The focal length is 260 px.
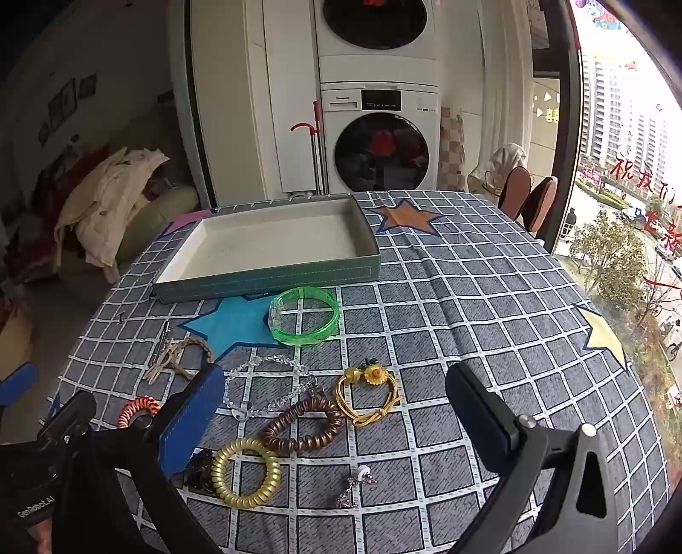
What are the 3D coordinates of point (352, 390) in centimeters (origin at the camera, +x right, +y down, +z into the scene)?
(1.5, 8.1, 20.4)

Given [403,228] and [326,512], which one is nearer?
[326,512]

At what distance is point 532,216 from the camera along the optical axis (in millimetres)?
772

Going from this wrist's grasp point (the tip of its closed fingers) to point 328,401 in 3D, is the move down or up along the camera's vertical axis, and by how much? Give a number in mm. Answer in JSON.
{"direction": "down", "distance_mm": 51}

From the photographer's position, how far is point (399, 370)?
21.5 centimetres

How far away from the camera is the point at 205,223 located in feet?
1.464

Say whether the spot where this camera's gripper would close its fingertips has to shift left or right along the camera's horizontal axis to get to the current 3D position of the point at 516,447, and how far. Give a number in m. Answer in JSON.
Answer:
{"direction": "right", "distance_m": 0.052}

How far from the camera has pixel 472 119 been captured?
113.0cm

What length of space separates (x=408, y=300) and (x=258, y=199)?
104.9 cm

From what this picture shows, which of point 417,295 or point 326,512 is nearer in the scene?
point 326,512

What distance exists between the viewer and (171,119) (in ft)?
3.464

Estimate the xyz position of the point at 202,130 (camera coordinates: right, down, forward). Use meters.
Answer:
(-0.585, -0.716, 0.898)

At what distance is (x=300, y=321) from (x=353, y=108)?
122.9cm

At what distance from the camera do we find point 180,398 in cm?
7.4

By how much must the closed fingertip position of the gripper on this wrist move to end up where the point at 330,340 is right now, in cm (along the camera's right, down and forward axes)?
(-0.5, 1.0, 11.8)

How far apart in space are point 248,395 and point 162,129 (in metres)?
1.609

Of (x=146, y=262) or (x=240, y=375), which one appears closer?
(x=240, y=375)

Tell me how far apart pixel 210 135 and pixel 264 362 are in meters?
1.126

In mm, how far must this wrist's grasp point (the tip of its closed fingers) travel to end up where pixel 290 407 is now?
91

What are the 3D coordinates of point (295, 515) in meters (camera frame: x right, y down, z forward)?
(-0.025, 0.148, 0.125)

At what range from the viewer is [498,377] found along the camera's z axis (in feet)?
0.632

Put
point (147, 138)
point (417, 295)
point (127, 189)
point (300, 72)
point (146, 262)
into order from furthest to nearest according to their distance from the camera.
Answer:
1. point (147, 138)
2. point (300, 72)
3. point (127, 189)
4. point (146, 262)
5. point (417, 295)

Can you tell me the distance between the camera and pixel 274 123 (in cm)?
115.2

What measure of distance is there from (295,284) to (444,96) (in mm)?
1449

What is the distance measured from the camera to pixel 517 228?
15.98 inches

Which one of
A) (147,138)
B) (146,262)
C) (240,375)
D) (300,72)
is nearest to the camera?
(240,375)

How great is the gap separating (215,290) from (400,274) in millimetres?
230
